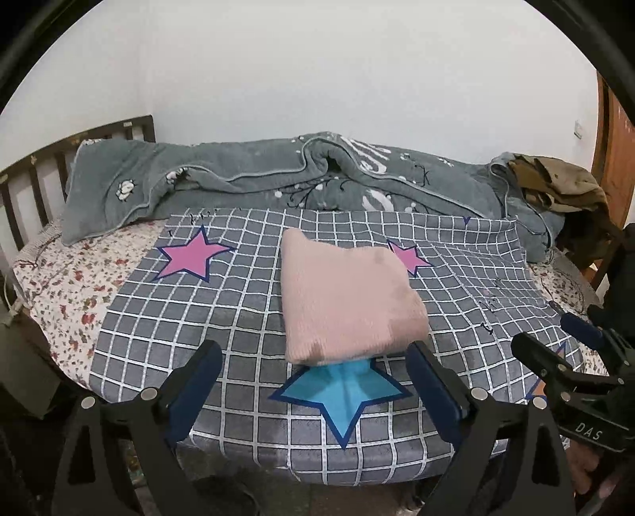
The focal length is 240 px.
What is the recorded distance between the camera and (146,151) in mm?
620

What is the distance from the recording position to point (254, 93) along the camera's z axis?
0.786 metres

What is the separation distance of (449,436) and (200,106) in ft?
4.075

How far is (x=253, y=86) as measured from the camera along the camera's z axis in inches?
30.12

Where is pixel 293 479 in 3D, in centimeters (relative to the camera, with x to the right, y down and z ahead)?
(-2.7, 26.6, 23.6)

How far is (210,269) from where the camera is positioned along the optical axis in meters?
0.428

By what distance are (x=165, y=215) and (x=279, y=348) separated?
539 mm

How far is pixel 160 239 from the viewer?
490 mm

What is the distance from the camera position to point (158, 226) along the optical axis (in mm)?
577

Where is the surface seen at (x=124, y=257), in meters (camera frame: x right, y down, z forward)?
(-0.440, -0.043, 0.444)

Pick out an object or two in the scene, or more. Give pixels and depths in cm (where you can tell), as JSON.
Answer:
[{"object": "blue star", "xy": [341, 393], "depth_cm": 27.7}, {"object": "pink knitted garment", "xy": [345, 294], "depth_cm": 32.9}, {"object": "dark slatted headboard", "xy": [36, 179]}, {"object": "floral sheet", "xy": [60, 286]}, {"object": "rumpled grey quilt", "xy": [278, 175], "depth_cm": 61.4}]

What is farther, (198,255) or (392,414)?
(198,255)

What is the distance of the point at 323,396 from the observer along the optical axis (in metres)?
0.274

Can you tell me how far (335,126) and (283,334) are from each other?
2.862ft

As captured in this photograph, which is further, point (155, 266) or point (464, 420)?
point (155, 266)

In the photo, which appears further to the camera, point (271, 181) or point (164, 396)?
point (271, 181)

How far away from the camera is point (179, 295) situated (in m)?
0.365

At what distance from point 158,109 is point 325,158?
3.091 feet
